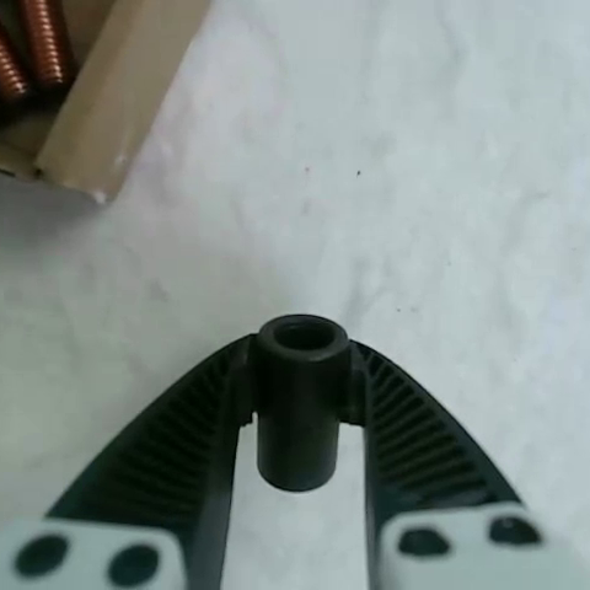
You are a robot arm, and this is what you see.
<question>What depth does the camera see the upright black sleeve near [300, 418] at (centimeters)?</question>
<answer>Maybe 12 cm.</answer>
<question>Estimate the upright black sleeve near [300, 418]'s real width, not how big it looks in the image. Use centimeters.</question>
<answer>Somewhere near 2 cm.</answer>
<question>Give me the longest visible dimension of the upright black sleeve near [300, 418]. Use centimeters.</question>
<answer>Roughly 4 cm.</answer>
